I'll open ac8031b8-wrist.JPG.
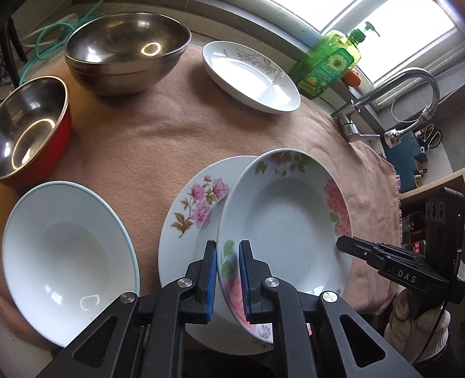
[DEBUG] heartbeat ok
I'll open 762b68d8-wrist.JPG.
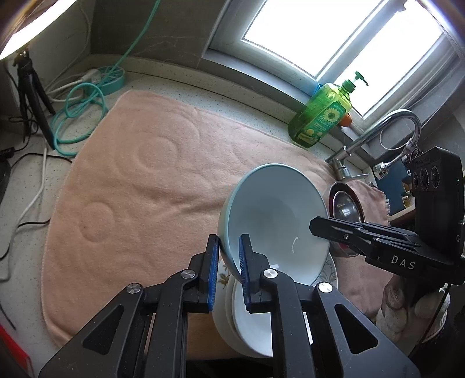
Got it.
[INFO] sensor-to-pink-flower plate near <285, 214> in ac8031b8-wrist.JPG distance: 17.7 centimetres
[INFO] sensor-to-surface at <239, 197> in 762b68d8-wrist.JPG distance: 14.8 centimetres
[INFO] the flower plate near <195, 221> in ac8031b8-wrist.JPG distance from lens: 14.9 centimetres
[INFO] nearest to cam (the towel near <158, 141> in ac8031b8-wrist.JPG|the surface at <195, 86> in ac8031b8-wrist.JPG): the towel near <158, 141> in ac8031b8-wrist.JPG
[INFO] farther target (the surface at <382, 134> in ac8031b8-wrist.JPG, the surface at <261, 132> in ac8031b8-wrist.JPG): the surface at <382, 134> in ac8031b8-wrist.JPG
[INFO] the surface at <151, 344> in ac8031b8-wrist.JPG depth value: 4.0 centimetres
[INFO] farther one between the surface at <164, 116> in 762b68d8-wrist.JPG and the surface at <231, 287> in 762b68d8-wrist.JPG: the surface at <164, 116> in 762b68d8-wrist.JPG
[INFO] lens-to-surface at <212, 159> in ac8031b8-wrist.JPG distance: 20.3 centimetres
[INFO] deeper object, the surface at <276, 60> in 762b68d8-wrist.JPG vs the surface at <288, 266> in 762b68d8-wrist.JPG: the surface at <276, 60> in 762b68d8-wrist.JPG
